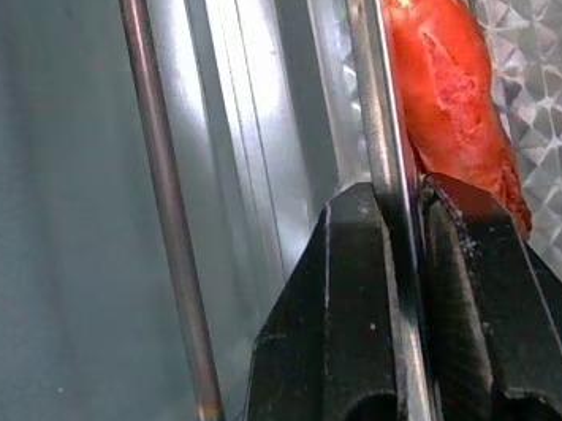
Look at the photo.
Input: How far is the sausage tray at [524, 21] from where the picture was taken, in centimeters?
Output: Approx. 22.8 centimeters
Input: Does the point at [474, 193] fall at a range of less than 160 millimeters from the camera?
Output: Yep
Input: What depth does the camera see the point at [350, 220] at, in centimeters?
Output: Approx. 7.9 centimeters
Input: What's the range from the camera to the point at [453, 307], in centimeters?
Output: Approx. 7.1 centimeters
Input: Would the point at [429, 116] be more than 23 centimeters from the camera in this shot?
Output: Nope
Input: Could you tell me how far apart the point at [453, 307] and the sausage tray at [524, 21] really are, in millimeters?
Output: Approx. 193 millimeters
